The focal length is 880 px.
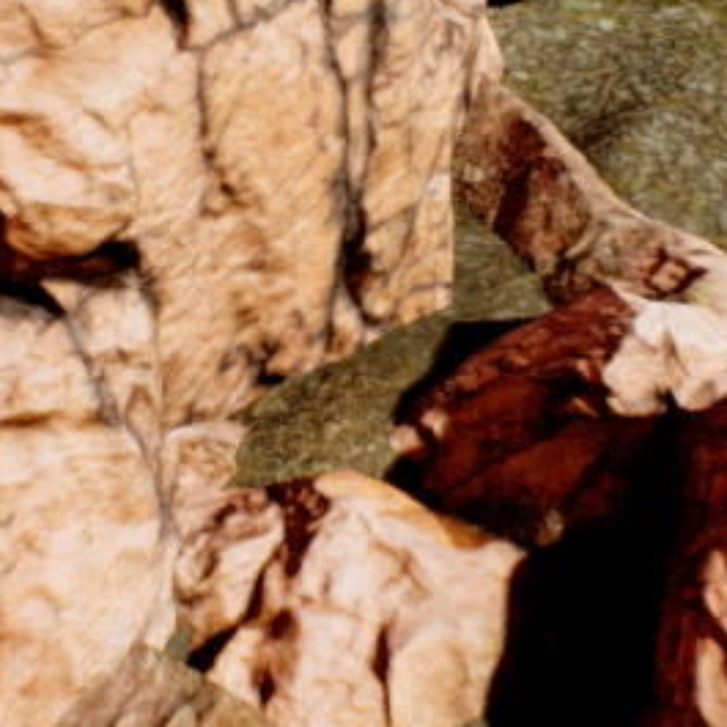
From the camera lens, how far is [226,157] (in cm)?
1666

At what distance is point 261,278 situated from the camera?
19796 mm

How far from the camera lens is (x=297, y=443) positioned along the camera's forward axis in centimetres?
2148

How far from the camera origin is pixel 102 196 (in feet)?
47.9

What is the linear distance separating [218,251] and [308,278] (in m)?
3.49

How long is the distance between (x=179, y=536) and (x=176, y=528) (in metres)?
0.20

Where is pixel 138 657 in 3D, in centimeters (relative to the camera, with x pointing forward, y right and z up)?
(1650, -404, -501)

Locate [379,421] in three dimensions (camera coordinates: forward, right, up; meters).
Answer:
(22.47, 0.33, -1.25)

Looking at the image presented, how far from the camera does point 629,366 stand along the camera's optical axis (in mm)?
20773

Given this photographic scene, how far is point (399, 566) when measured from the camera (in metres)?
18.4

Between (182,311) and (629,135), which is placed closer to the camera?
(182,311)

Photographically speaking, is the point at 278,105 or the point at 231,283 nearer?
the point at 278,105

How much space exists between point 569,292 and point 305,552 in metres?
12.5

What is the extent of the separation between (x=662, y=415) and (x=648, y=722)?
6.61 metres

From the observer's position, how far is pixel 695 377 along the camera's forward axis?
21.5 metres

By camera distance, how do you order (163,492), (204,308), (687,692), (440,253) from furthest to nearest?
1. (440,253)
2. (204,308)
3. (163,492)
4. (687,692)

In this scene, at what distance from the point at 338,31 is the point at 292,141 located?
250cm

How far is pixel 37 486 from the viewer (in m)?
15.7

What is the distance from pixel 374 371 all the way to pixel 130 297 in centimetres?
880

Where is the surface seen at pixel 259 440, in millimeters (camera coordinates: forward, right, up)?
(21434, -2547, -1663)

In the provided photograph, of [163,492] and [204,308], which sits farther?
[204,308]

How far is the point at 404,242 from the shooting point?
23.1m

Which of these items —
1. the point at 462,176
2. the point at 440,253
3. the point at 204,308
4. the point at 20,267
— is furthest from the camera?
the point at 462,176
